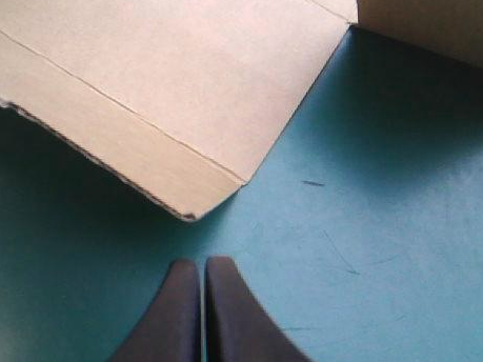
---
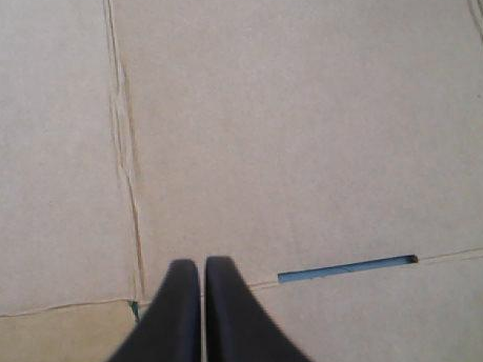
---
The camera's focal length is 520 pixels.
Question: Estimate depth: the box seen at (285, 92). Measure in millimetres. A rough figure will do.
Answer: 254 mm

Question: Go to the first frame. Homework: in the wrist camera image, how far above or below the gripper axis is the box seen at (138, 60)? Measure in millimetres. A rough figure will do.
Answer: up by 27 mm

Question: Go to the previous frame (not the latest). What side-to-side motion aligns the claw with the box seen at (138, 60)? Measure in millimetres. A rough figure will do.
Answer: left by 29 mm

